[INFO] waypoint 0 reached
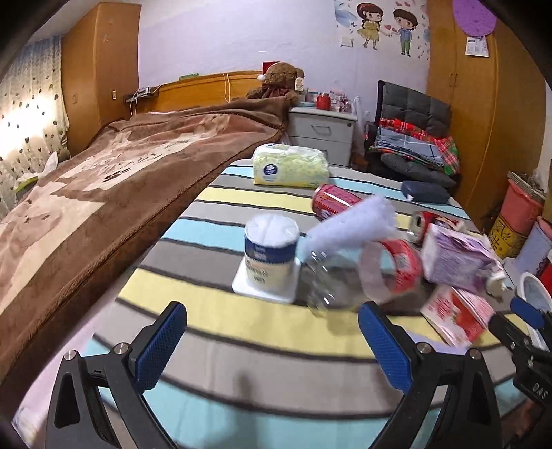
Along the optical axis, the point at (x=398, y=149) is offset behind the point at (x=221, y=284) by 58cm.
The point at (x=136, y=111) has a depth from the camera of 132cm.
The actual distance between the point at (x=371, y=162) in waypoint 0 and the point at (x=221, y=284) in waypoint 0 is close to 94cm.
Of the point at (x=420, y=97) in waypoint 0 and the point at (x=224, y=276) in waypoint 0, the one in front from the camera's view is the point at (x=224, y=276) in waypoint 0.
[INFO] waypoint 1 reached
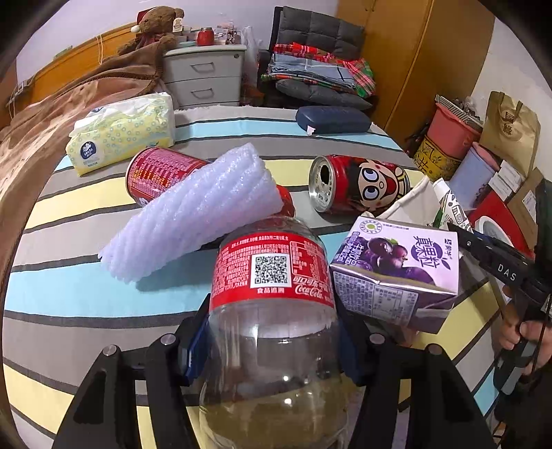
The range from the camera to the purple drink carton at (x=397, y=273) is 9cm.
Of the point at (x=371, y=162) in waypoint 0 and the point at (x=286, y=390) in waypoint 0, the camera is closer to the point at (x=286, y=390) in waypoint 0.
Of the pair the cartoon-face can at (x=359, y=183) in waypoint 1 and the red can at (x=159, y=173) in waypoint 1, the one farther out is the cartoon-face can.
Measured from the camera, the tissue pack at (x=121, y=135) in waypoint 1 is 16cm away.
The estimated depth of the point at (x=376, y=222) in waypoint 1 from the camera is 12cm.
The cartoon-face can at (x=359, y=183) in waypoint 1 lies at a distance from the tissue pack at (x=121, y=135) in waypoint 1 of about 23cm.
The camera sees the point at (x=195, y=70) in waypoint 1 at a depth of 65cm.
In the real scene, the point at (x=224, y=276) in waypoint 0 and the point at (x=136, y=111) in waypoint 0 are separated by 201cm, point to point.
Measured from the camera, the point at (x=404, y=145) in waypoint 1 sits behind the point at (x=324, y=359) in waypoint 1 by 78cm.
